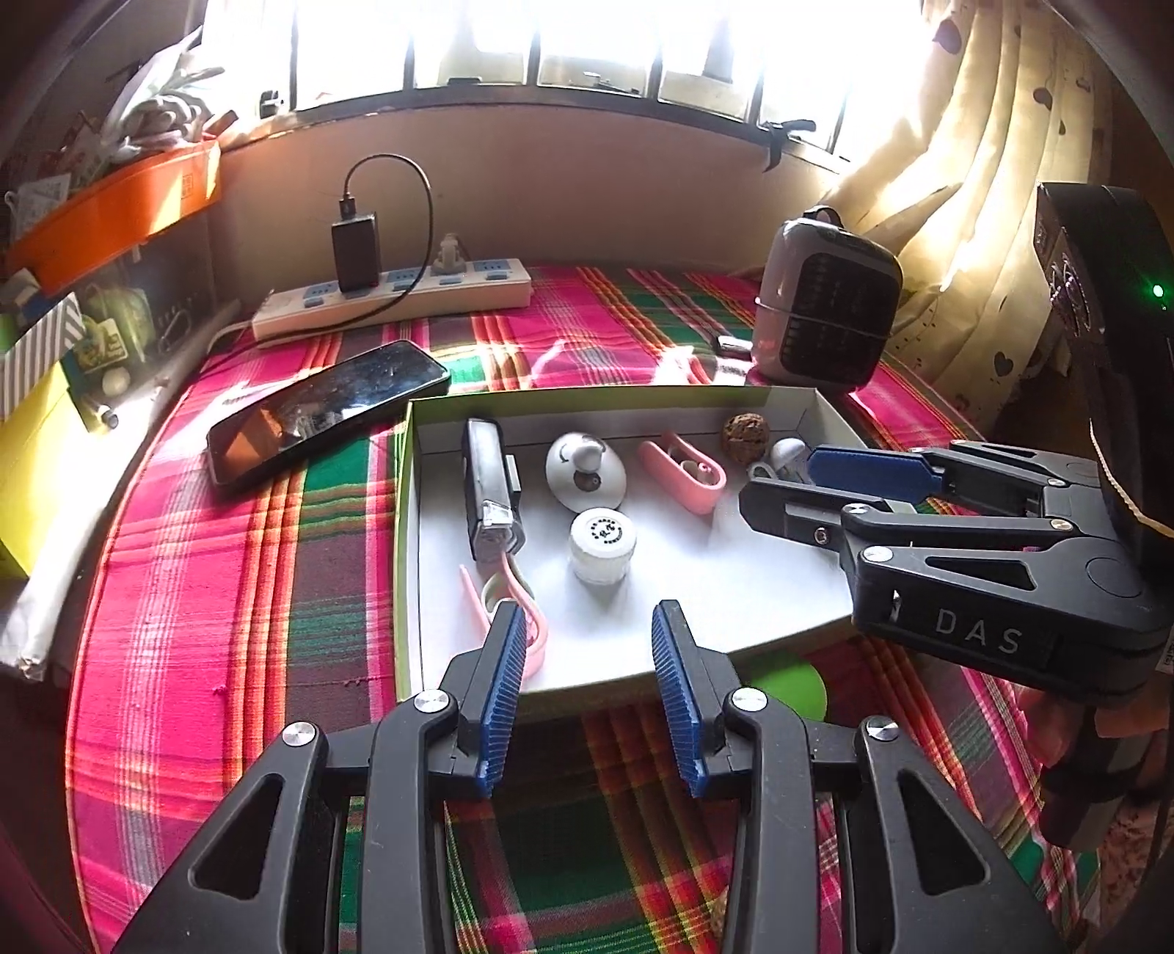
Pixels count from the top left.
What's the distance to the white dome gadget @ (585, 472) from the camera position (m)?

approx. 0.20 metres

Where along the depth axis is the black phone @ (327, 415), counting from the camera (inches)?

approx. 9 inches

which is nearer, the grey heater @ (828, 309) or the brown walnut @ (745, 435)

the brown walnut

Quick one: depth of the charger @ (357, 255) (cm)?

approx. 31 centimetres

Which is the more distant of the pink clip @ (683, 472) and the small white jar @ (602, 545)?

the pink clip

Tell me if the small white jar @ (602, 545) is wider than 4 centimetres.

nope

